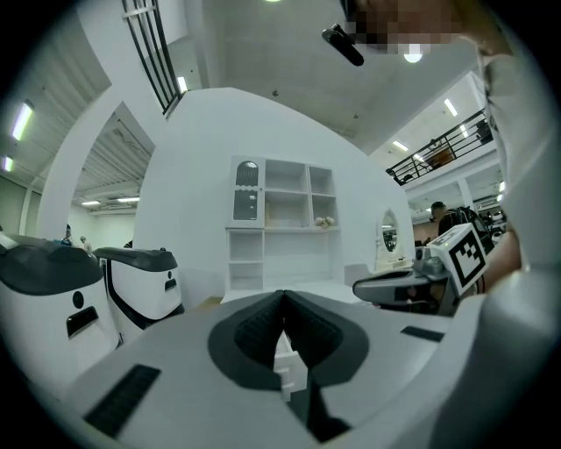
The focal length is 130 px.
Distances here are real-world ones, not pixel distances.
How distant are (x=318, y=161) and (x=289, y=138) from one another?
48.2 centimetres

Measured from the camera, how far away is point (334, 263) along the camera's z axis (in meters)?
1.22

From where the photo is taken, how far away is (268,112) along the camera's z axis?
156.1 centimetres

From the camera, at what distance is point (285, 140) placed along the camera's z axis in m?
1.49

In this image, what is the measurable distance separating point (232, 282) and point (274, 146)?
4.983 feet

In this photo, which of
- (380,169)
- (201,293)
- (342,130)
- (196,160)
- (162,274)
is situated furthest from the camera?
(342,130)

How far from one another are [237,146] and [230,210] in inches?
35.28

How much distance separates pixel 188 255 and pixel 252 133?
1538 mm

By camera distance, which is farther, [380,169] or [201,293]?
[380,169]

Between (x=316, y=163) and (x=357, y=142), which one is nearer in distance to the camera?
(x=316, y=163)

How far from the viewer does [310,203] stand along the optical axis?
3.675ft

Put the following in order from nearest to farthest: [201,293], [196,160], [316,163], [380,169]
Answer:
[201,293] < [196,160] < [316,163] < [380,169]

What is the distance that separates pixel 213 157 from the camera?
127.8 cm

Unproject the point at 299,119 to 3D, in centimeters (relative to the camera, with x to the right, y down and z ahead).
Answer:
(26.0, -154.0, 163.3)

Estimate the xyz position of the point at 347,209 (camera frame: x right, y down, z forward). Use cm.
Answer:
(77.7, -18.3, 146.0)

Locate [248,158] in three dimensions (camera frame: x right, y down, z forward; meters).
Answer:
(-0.291, -0.585, 1.075)

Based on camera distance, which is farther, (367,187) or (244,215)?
(367,187)

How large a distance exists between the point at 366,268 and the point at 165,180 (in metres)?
2.50

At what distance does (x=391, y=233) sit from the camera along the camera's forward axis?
1550 mm

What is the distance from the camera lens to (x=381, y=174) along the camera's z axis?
5.788 ft

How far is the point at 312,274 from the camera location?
1.24 m

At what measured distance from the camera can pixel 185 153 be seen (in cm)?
123.1

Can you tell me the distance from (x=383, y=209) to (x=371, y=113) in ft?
13.81
